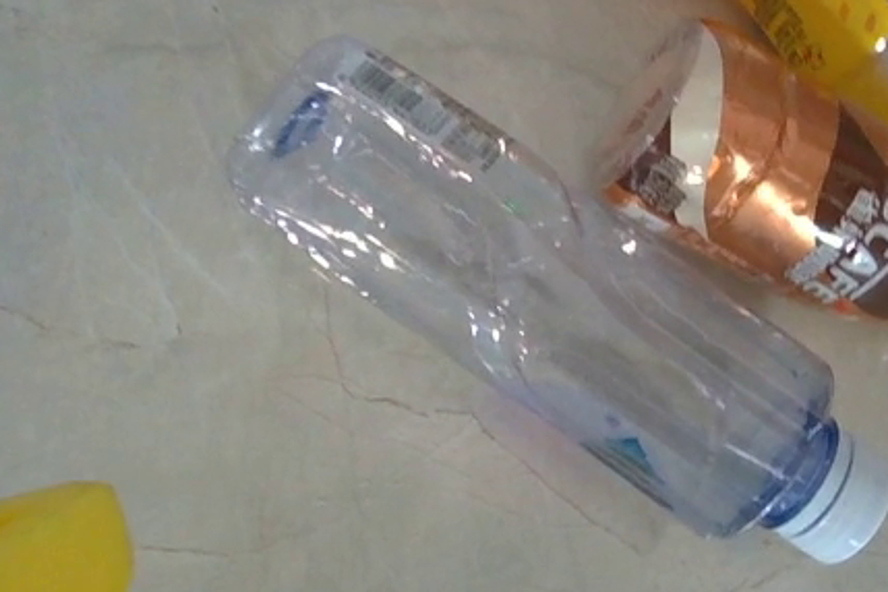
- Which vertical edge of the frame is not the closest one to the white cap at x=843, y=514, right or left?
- left
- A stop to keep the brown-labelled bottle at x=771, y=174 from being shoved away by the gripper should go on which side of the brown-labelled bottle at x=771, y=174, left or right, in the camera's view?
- right
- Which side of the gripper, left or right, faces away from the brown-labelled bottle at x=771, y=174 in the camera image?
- left
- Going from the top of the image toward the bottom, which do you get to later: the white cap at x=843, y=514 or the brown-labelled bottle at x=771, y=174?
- the white cap
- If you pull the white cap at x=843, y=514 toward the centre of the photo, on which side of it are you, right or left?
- left
